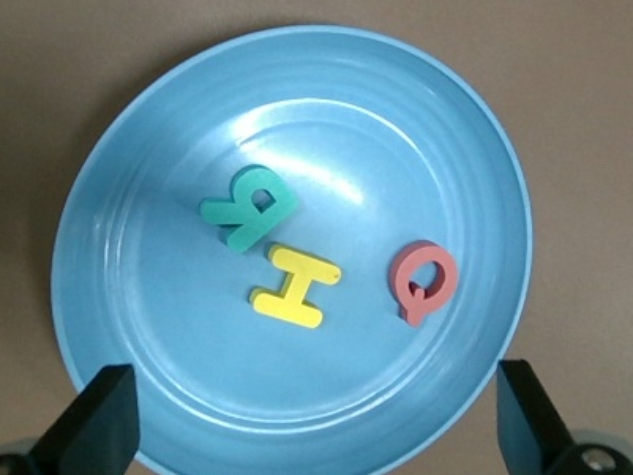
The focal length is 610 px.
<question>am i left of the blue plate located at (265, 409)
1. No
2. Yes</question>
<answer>1</answer>
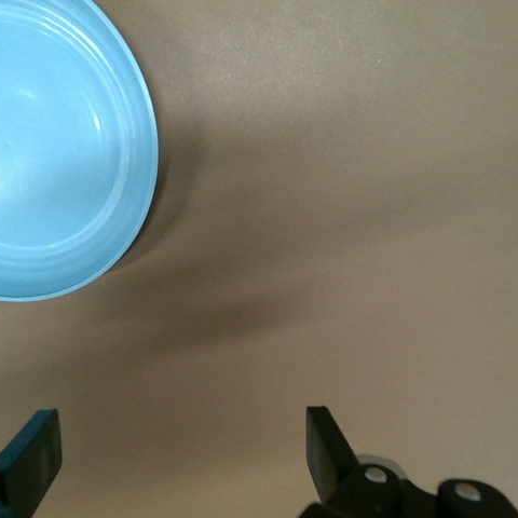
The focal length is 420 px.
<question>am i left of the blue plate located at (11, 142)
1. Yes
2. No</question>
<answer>2</answer>
